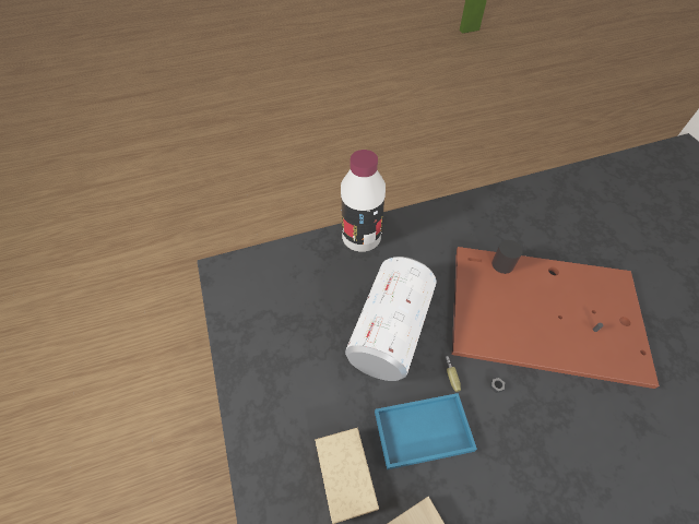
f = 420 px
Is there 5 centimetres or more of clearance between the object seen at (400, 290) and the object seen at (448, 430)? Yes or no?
no
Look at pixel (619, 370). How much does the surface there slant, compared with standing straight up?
90 deg
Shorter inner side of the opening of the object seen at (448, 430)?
5 centimetres
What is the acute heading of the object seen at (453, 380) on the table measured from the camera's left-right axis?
80 deg
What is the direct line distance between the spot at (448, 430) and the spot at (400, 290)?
15 centimetres
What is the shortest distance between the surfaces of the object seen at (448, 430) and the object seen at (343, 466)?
2 centimetres
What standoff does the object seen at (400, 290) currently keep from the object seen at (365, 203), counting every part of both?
5 centimetres
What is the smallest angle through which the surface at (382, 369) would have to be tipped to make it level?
90 deg
